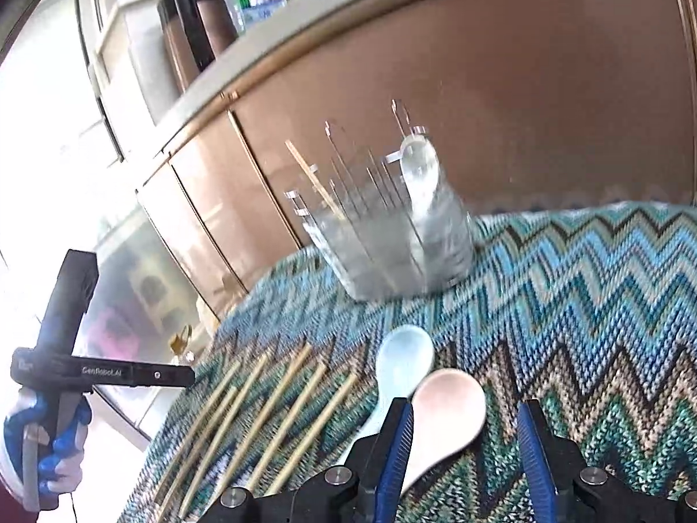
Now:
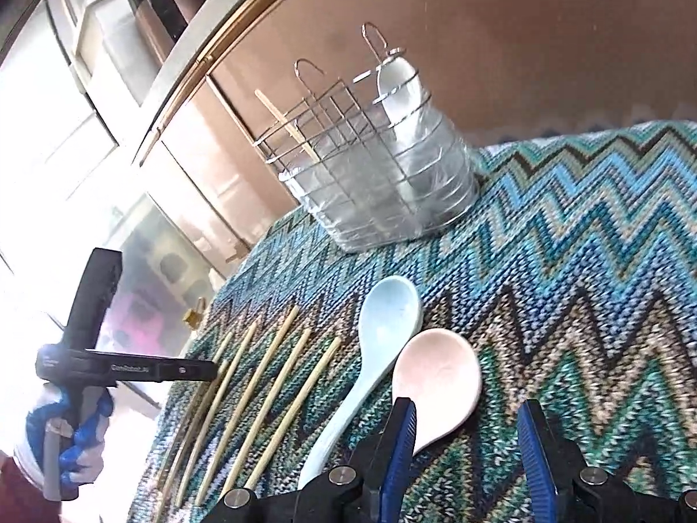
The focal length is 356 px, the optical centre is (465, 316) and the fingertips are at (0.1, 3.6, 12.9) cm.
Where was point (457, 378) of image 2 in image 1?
[466, 407]
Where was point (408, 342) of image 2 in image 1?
[424, 380]
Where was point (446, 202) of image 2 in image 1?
[451, 266]
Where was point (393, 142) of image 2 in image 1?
[410, 212]
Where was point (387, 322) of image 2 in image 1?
[402, 364]
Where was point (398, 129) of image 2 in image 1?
[418, 202]
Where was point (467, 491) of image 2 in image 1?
[474, 495]
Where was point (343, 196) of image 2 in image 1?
[363, 253]
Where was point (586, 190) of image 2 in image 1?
[567, 263]
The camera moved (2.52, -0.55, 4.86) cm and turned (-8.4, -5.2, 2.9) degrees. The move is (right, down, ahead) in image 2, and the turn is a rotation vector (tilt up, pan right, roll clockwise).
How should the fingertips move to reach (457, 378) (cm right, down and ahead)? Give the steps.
Match in image 1: (466, 407)
Lens distortion: small
Without the rotation = (466, 407) rotated by (8.4, 5.2, -2.9) degrees = (501, 352)
Shift in x = 501 - 457 = 44 px
Pixels from centre = 501 - 465 = 36 px
Depth = (focal length * move right - pixels from centre * move ahead) / shift = (356 * 2.52 - 36 * 4.86) / 44 = (897.12 - 174.96) / 44 = 722.16 / 44 = 16.4 cm
Right of the camera = (x - centre x) * depth / focal length = (457 - 465) * 16.4 / 356 = -0.4 cm
Down from the camera = (y - centre y) * depth / focal length = (378 - 316) * 16.4 / 356 = 2.9 cm
From the fingertips = (right, down, depth) - fingertips = (-0.4, 2.9, 16.4) - (0.1, 3.6, 12.9) = (-0.5, -0.7, 3.5) cm
Would closing now pinch that exact spot? no
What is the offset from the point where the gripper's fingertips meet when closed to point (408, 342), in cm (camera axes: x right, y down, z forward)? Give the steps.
Match in image 1: (424, 380)
Lens distortion: small
Without the rotation = (424, 380) rotated by (8.4, 5.2, -2.9) degrees = (459, 328)
Shift in x = 459 - 408 = 51 px
Pixels from centre = 459 - 465 = -6 px
Depth = (focal length * move right - pixels from centre * move ahead) / shift = (356 * 2.52 - (-6) * 4.86) / 51 = (897.12 - (-29.16)) / 51 = 926.28 / 51 = 18.2 cm
Right of the camera = (x - centre x) * depth / focal length = (408 - 465) * 18.2 / 356 = -2.9 cm
Down from the camera = (y - centre y) * depth / focal length = (342 - 316) * 18.2 / 356 = 1.3 cm
From the fingertips = (right, down, depth) - fingertips = (-2.9, 1.3, 18.2) - (0.1, 3.6, 12.9) = (-3.0, -2.3, 5.3) cm
Would closing now pinch that exact spot? no
